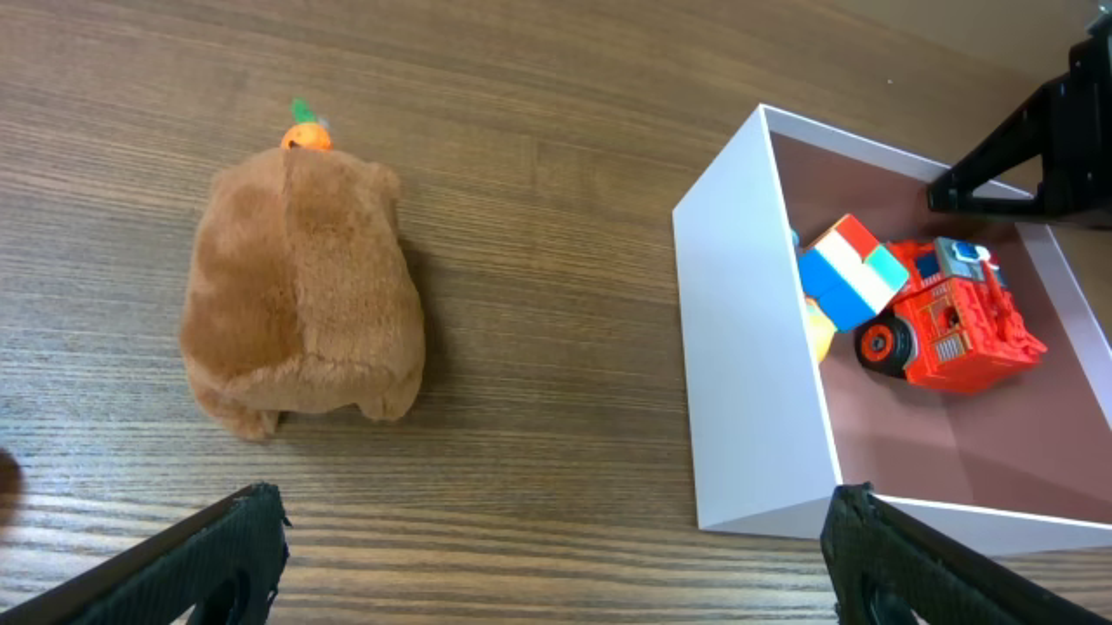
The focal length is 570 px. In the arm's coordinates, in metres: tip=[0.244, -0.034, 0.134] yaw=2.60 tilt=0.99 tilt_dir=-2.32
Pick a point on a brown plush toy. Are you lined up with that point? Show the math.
Brown plush toy: at (303, 322)
Spot straight below the gripper: (434, 572)
Offset right in the picture: about -0.057 m
Offset up in the picture: about 0.064 m
Picture right, in the arm's axes = (cos(yaw), sin(yaw)) = (cos(2.60), sin(2.60)) = (-0.857, 0.516)
Picture up, in the arm's axes = (-sin(yaw), cos(yaw)) = (-0.516, -0.857)
Move = offset right * picture right + offset up * picture up = -0.057 * (-0.857, 0.516) + 0.064 * (-0.516, -0.857) = (0.016, -0.084) m
Goal = tip + move = (0.244, -0.034) + (0.016, -0.084) = (0.260, -0.118) m
Length of the move = sqrt(0.016^2 + (-0.084)^2) = 0.086 m
Lined up (within 0.02 m)? 0.086 >= 0.02, so no
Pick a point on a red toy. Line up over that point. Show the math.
Red toy: at (947, 339)
Spot straight below the gripper: (434, 572)
Offset right in the picture: about 0.246 m
Offset up in the picture: about 0.114 m
Picture right, in the arm's axes = (cos(yaw), sin(yaw)) = (cos(2.60), sin(2.60)) = (-0.857, 0.516)
Picture up, in the arm's axes = (-sin(yaw), cos(yaw)) = (-0.516, -0.857)
Move = offset right * picture right + offset up * picture up = 0.246 * (-0.857, 0.516) + 0.114 * (-0.516, -0.857) = (-0.270, 0.029) m
Goal = tip + move = (0.244, -0.034) + (-0.270, 0.029) = (-0.026, -0.005) m
Length of the move = sqrt((-0.270)^2 + 0.029^2) = 0.272 m
Lined up before the move (within 0.02 m)? 0.272 >= 0.02, so no
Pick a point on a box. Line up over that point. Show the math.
Box: at (991, 460)
Spot straight below the gripper: (434, 572)
Offset right in the picture: about 0.294 m
Offset up in the picture: about 0.062 m
Picture right, in the arm's axes = (cos(yaw), sin(yaw)) = (cos(2.60), sin(2.60)) = (-0.857, 0.516)
Picture up, in the arm's axes = (-sin(yaw), cos(yaw)) = (-0.516, -0.857)
Move = offset right * picture right + offset up * picture up = 0.294 * (-0.857, 0.516) + 0.062 * (-0.516, -0.857) = (-0.284, 0.099) m
Goal = tip + move = (0.244, -0.034) + (-0.284, 0.099) = (-0.040, 0.065) m
Length of the move = sqrt((-0.284)^2 + 0.099^2) = 0.301 m
Lined up before the move (within 0.02 m)? 0.301 >= 0.02, so no
